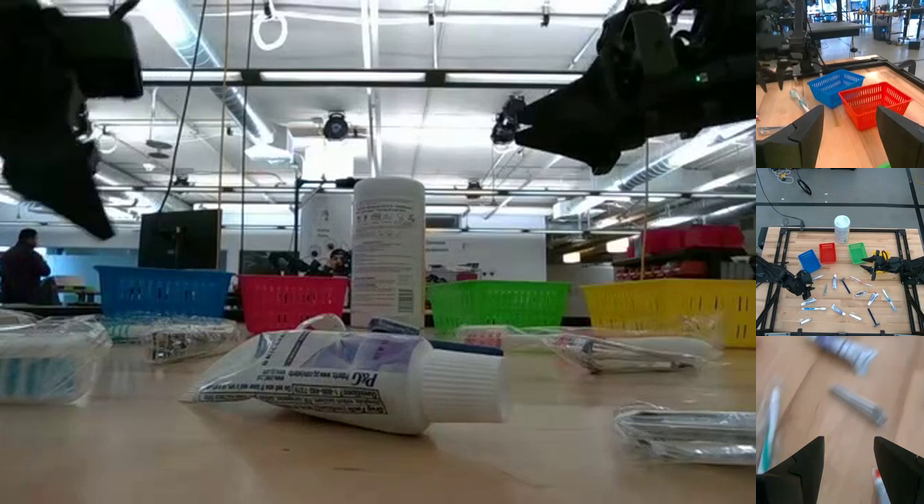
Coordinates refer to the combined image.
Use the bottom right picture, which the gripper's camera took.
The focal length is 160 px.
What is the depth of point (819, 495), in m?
0.16
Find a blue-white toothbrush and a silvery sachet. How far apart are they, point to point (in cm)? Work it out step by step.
Blue-white toothbrush: pixel (770, 429), depth ≈ 16.7 cm
Silvery sachet: pixel (859, 405), depth ≈ 19.5 cm
Offset in the image plane ≈ 10.2 cm
Depth offset = 19.5 - 16.7 = 2.8 cm
Straight-line distance = √(offset in the image plane² + depth offset²) = √(10.2² + 2.8²) = 10.6 cm
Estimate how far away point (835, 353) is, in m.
0.21
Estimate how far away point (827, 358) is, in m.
0.21
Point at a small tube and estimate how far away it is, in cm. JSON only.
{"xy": [841, 346], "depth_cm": 20.0}
